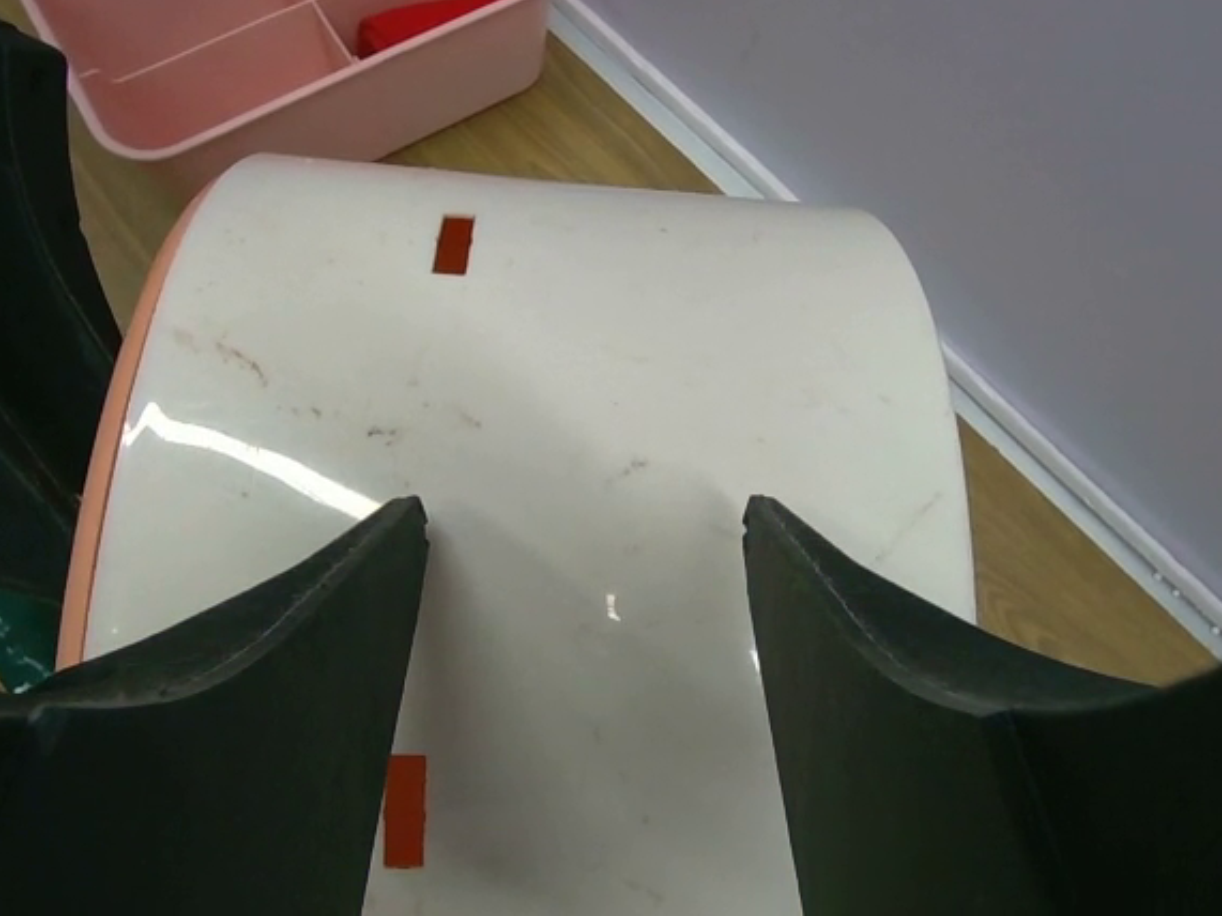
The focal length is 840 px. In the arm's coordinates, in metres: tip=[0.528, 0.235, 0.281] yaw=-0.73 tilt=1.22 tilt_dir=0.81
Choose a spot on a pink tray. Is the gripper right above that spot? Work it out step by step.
Pink tray: at (212, 58)
Going straight down, the gripper lands at: (579, 525)
Gap right in the picture ~ -0.172 m
Gap up in the picture ~ 0.269 m
Picture right, in the arm's axes = (cos(yaw), sin(yaw)) = (cos(-0.73), sin(-0.73)) = (0.745, -0.667)
Picture up, in the arm's axes = (-sin(yaw), cos(yaw)) = (0.667, 0.745)
Move = gap right * picture right + gap up * picture up = -0.172 * (0.745, -0.667) + 0.269 * (0.667, 0.745) = (0.051, 0.315) m
Goal = tip + move = (0.528, 0.235) + (0.051, 0.315) = (0.579, 0.550) m
Length of the move = sqrt(0.051**2 + 0.315**2) = 0.319 m
Lined up (within 0.02 m)? 0.319 >= 0.02, so no
